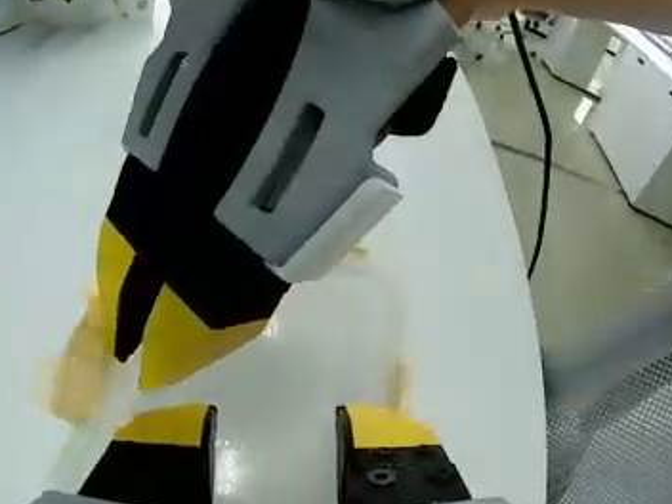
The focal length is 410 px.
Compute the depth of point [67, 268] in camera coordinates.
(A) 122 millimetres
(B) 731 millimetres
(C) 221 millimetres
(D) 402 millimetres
(C) 221 millimetres
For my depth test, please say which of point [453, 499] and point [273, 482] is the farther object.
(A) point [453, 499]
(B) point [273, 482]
(B) point [273, 482]
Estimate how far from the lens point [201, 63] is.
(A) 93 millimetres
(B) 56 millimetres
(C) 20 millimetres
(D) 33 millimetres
(A) 93 millimetres
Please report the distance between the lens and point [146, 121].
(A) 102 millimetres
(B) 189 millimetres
(A) 102 millimetres
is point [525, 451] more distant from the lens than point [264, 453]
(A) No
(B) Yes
(B) Yes
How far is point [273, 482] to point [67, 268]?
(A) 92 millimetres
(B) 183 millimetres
(B) 183 millimetres
